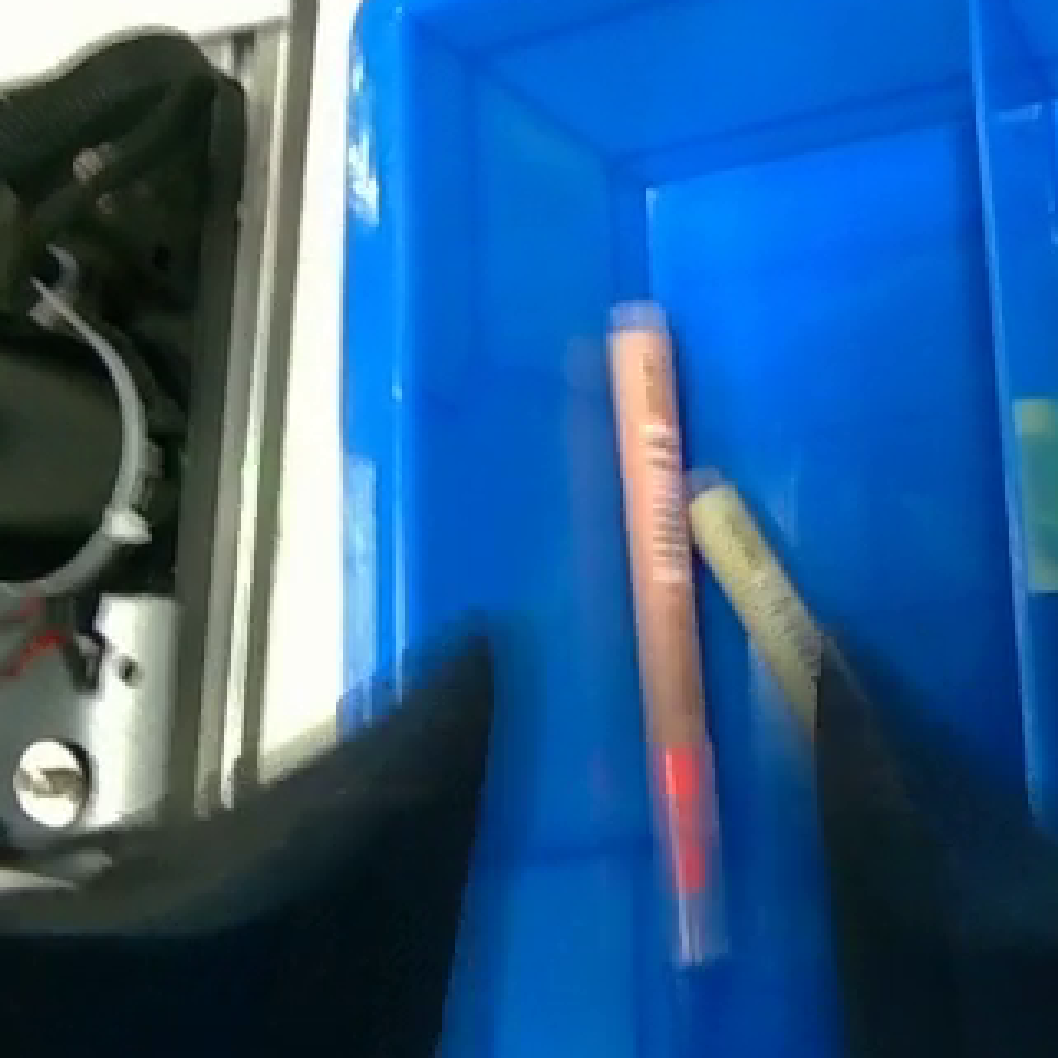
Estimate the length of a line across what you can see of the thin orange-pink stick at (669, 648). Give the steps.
Real size ≈ 12.4 cm
Edge pixels: (636, 301), (700, 963)
Apparent size = √((700 - 636)² + (963 - 301)²) = 665 px
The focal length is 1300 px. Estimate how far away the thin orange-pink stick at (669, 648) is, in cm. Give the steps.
Depth = focal length × real size / apparent size = 1300 × 12.4 / 665 = 24.2 cm
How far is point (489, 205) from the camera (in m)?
0.210
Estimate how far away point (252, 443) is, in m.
0.305
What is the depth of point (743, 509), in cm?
24.2
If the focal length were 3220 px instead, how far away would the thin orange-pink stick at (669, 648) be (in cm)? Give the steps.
Depth = focal length × real size / apparent size = 3220 × 12.4 / 665 = 60.0 cm
